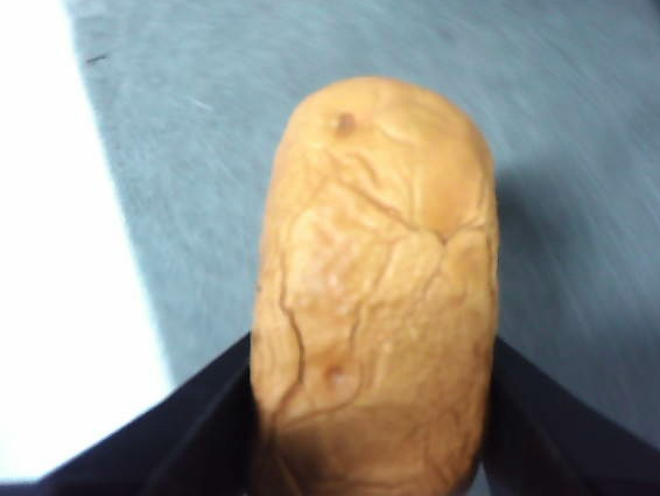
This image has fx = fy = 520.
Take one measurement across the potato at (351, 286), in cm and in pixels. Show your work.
True size ≈ 4.3 cm
Endpoints: (259, 284), (496, 290)
Apparent size = sqrt((496 - 259)^2 + (290 - 284)^2) = 237 px
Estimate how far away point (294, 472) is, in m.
0.083
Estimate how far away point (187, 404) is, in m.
0.085
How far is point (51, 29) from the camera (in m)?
0.220
